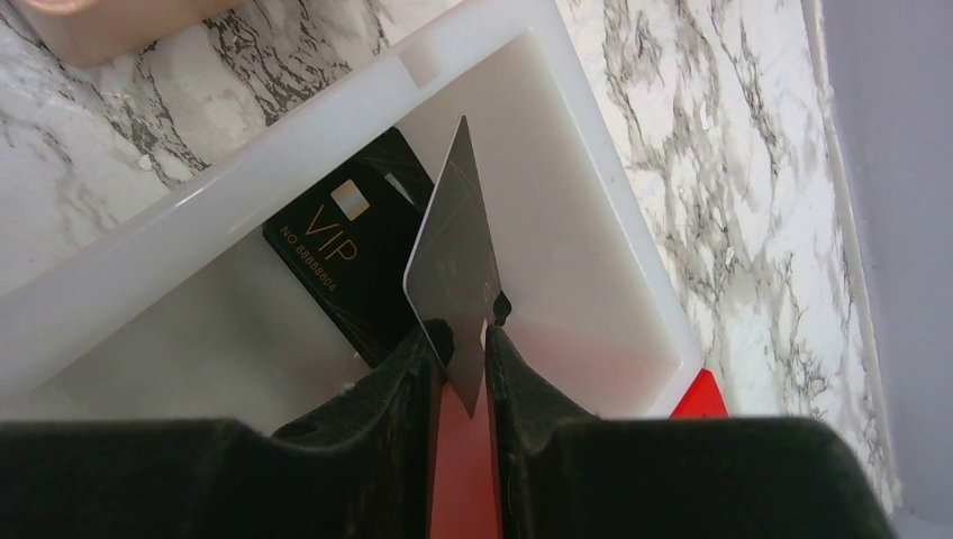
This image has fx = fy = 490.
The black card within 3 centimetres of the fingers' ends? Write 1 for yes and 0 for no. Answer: 0
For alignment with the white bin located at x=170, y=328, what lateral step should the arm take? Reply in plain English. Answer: Close to 8 centimetres to the left.
